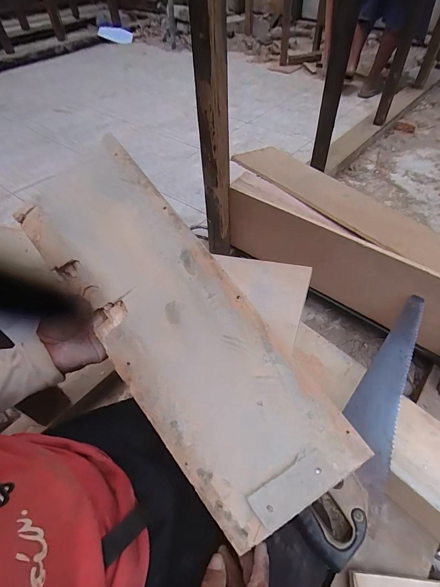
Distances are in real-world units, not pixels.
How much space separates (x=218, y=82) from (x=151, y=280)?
0.46 meters

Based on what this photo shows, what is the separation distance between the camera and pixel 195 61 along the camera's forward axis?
0.63 m

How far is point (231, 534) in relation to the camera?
0.36 meters

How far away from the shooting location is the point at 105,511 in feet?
1.10

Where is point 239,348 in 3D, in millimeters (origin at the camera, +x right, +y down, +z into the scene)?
(25, 72, 401)

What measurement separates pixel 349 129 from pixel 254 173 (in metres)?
0.94

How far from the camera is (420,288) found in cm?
63.4

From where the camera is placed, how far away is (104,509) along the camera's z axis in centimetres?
33.9

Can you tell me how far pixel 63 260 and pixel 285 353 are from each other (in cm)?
34.7

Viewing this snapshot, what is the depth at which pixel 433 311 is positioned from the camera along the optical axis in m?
0.64

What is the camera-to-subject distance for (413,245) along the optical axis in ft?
2.66

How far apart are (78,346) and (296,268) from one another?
0.44 m

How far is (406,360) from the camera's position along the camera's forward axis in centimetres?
55.8

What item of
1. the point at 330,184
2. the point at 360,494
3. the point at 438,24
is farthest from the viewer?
the point at 438,24

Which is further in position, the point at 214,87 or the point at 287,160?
the point at 287,160

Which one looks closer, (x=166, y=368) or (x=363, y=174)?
(x=166, y=368)

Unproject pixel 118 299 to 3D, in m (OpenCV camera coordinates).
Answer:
(-0.144, 0.009, 0.445)

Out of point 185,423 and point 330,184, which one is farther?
point 330,184

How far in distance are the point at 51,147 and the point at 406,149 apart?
1709mm

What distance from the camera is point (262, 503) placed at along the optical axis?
354mm

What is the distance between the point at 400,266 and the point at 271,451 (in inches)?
18.91

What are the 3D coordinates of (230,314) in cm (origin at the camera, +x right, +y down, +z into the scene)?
(1.4, 2.9, 41.1)

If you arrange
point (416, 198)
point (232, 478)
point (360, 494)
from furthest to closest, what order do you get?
1. point (416, 198)
2. point (360, 494)
3. point (232, 478)
